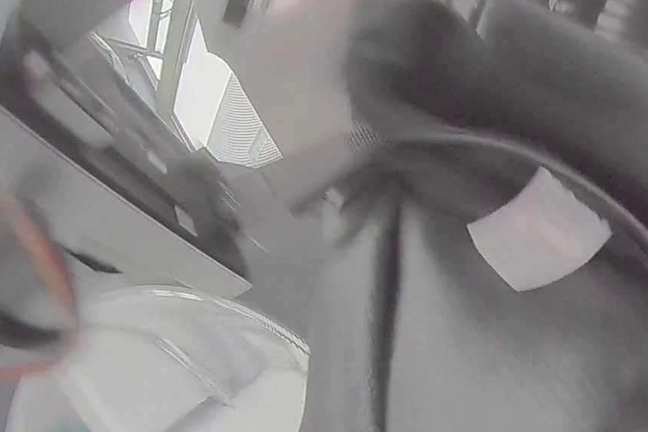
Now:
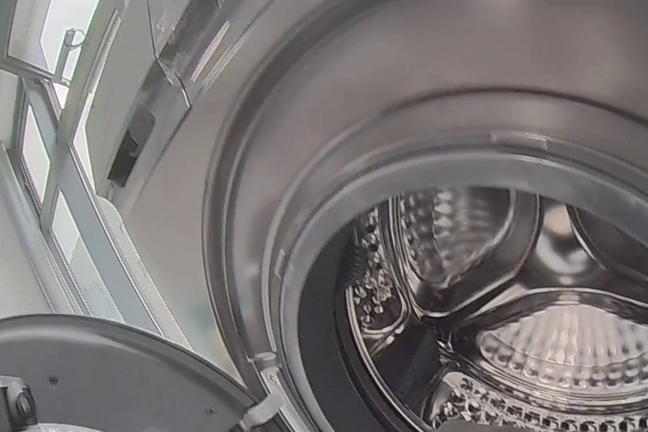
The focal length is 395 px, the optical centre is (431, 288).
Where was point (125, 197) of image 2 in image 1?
[242, 38]
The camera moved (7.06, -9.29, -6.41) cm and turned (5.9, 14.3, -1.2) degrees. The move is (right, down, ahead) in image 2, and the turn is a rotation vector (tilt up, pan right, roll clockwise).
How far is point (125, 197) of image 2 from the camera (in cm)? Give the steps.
Match in image 1: (242, 38)
Lens distortion: too large to triangulate
Depth ≈ 30.3 cm
